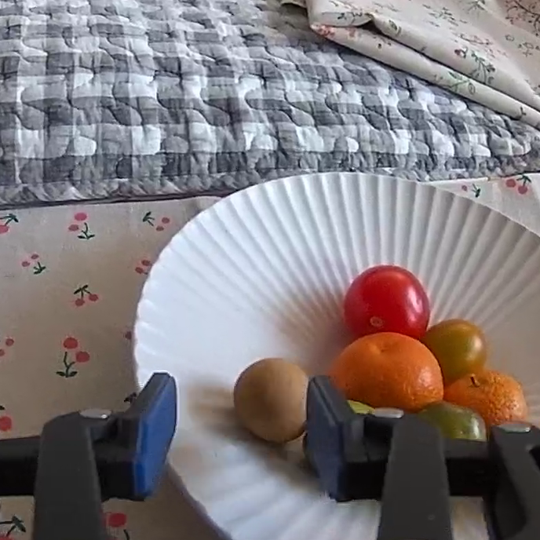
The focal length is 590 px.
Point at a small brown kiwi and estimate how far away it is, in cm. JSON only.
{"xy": [269, 396], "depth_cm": 18.2}
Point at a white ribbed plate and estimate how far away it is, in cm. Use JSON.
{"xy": [251, 279], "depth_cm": 24.1}
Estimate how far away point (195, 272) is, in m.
0.23
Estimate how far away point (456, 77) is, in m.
0.37
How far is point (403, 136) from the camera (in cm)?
34.4
